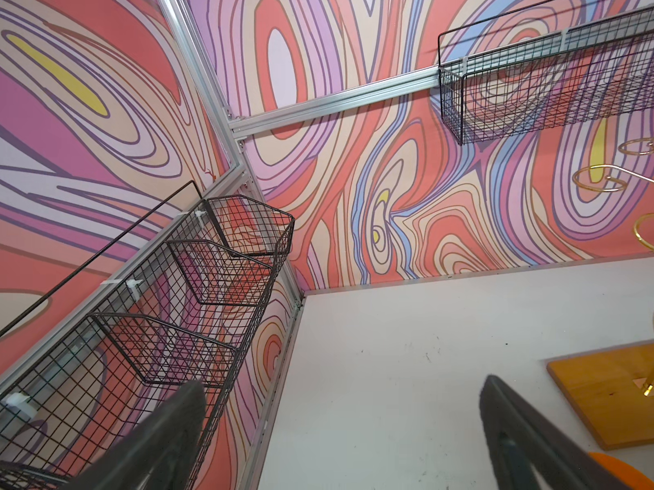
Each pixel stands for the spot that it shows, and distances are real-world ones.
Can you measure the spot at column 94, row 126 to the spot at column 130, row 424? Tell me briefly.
Estimated: 34.6 cm.
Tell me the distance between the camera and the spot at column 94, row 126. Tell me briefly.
I'd say 34.3 cm.
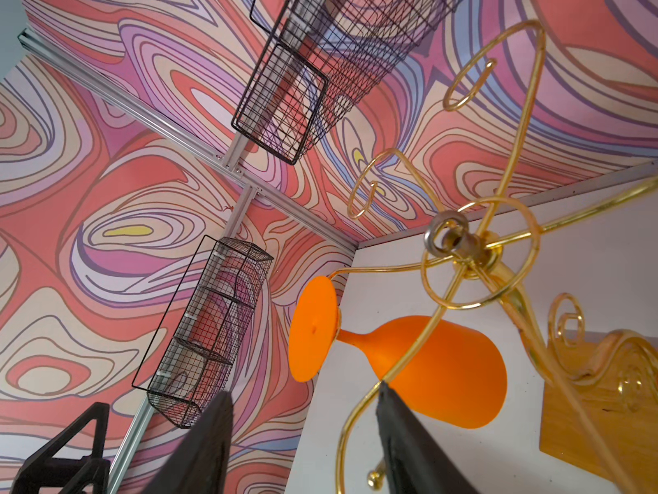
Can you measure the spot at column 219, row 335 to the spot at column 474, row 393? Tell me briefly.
Estimated: 60.8 cm.
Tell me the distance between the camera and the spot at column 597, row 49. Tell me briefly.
I'd say 33.4 cm.
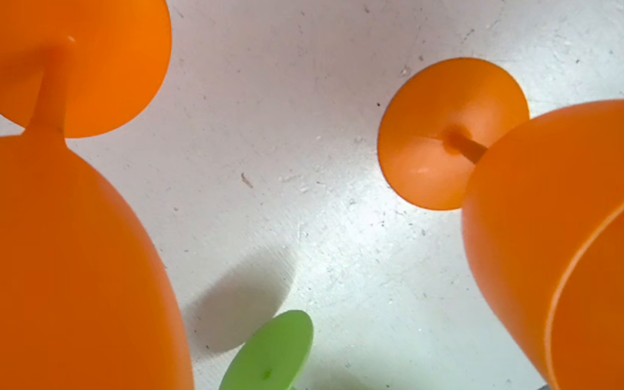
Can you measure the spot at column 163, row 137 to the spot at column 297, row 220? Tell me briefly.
Estimated: 8.8 cm.
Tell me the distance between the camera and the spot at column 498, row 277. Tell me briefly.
I'd say 17.0 cm.
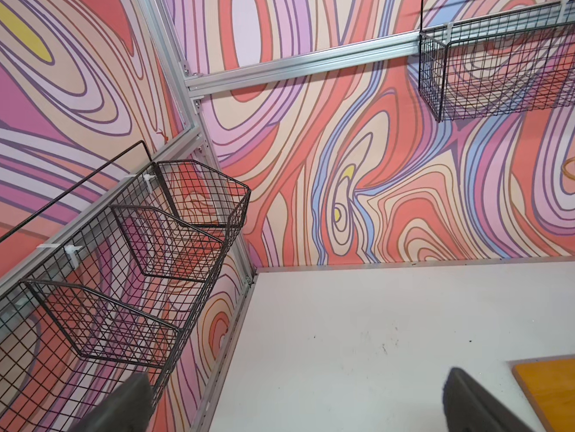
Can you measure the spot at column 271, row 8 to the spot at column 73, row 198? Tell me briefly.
Estimated: 42.5 cm.
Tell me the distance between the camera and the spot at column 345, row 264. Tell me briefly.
I'd say 77.7 cm.
